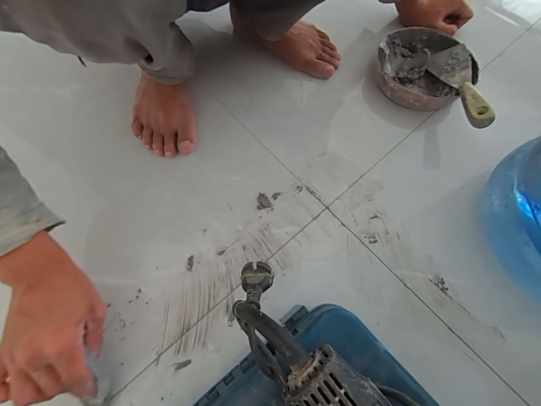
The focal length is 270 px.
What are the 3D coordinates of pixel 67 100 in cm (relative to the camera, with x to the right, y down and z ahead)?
(-36.2, -18.3, 48.4)

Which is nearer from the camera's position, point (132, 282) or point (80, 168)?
point (132, 282)

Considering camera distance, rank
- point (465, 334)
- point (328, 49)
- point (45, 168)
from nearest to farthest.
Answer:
1. point (465, 334)
2. point (45, 168)
3. point (328, 49)

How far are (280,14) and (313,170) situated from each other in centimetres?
23.9

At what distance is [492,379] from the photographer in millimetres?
343

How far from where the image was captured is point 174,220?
0.41 metres

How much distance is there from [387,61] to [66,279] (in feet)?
1.95

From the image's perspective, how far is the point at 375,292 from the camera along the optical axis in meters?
0.37

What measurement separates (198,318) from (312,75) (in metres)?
0.45

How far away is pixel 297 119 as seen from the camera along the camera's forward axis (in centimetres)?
48.4

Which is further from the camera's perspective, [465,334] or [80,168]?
[80,168]

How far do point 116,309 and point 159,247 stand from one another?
93mm

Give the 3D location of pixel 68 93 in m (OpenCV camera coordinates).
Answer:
(-0.362, -0.196, 0.488)

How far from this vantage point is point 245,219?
1.342ft

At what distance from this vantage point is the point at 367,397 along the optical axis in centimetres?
17.9

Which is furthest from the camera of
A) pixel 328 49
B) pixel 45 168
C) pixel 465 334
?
pixel 328 49

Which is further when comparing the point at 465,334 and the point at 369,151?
the point at 369,151

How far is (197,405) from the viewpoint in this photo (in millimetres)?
255

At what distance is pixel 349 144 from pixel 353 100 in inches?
4.31

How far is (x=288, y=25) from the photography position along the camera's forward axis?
420 millimetres

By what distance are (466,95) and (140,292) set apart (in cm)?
56.5

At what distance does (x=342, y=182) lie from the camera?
0.43m

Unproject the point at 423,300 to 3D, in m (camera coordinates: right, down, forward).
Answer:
(0.208, 0.133, 0.370)
